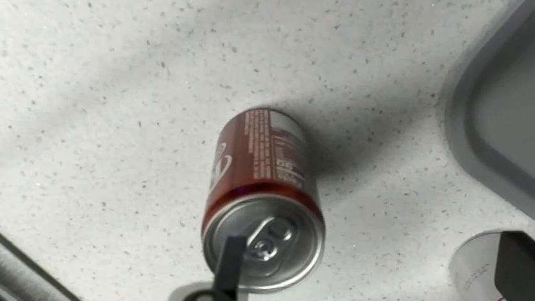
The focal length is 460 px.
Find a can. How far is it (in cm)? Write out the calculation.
Location: (263, 207)
Edges: (207, 200), (317, 200)
Size in pixels = 317 - 207 = 110 px
Real size ≈ 4.9 cm
Distance = focal length × real size / size in pixels = 460 × 4.9 / 110 = 20.5 cm
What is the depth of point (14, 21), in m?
0.249
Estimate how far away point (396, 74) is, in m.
0.273
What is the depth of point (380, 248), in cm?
34.0
